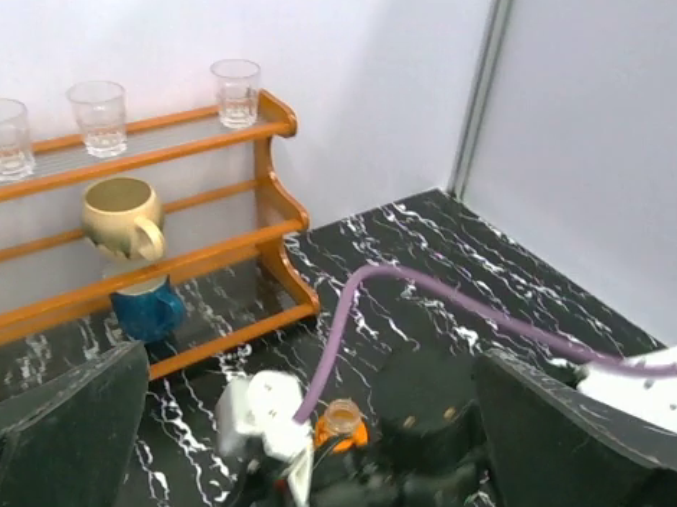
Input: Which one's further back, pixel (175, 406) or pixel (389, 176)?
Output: pixel (389, 176)
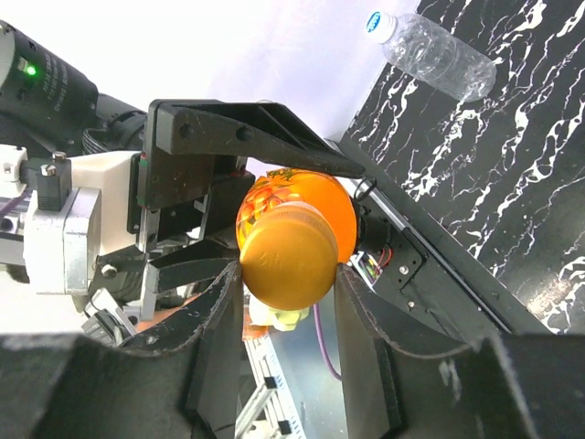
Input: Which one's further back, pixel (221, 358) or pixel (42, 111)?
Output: pixel (42, 111)
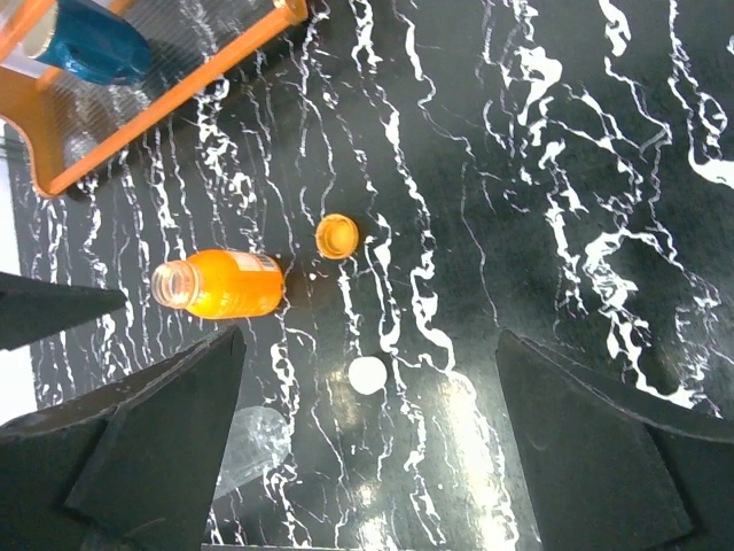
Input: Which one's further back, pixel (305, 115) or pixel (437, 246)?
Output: pixel (305, 115)
